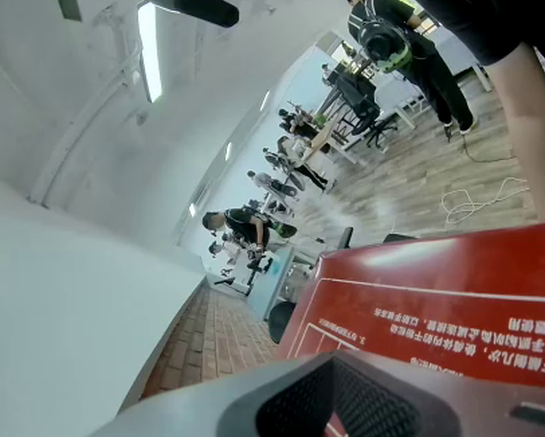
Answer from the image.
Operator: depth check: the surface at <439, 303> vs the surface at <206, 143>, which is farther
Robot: The surface at <206, 143>
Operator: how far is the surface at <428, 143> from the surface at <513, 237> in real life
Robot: 2.4 m
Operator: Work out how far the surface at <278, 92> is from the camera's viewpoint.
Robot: 4.1 m
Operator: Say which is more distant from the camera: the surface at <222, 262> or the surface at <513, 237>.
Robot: The surface at <222, 262>
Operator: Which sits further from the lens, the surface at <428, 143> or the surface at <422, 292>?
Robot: The surface at <428, 143>
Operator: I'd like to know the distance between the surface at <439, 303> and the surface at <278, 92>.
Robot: 4.9 m
